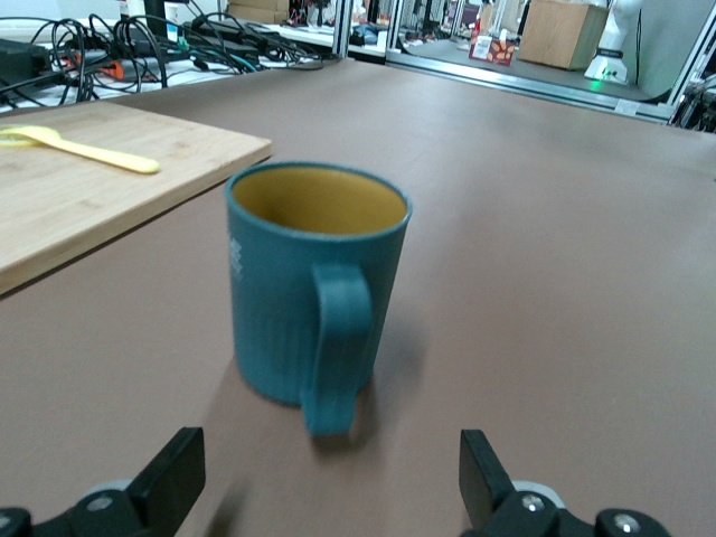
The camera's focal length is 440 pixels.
A person stands in front of the camera, facing it. Which of their hands, left or right, is farther from the board at x=90, y=189?
Left

If this photo were placed immediately to the right of another photo, would the board at x=90, y=189 be closer to the join than to this photo's outer edge?
Yes

